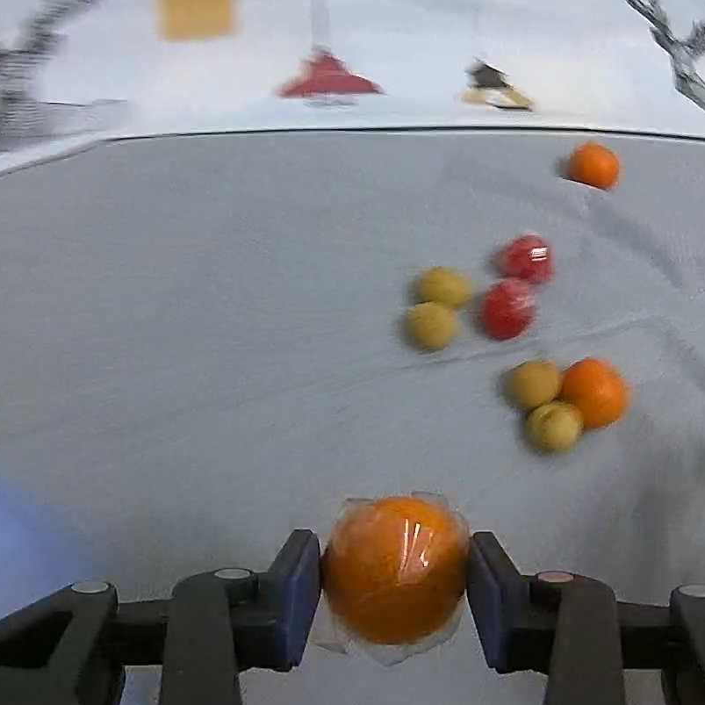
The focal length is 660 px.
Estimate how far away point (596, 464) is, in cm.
33.0
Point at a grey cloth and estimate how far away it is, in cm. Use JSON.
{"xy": [159, 335], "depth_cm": 33.4}
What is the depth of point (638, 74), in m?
0.544
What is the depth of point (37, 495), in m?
0.277
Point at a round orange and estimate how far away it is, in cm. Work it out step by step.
Position in the image: (593, 386)
Opposite edges: (571, 366), (618, 418)
Apparent size = sqrt((618 - 571)^2 + (418 - 366)^2) = 70 px
Real size ≈ 3.7 cm
Distance from the camera = focal length * real size / apparent size = 660 * 3.7 / 70 = 34.9 cm
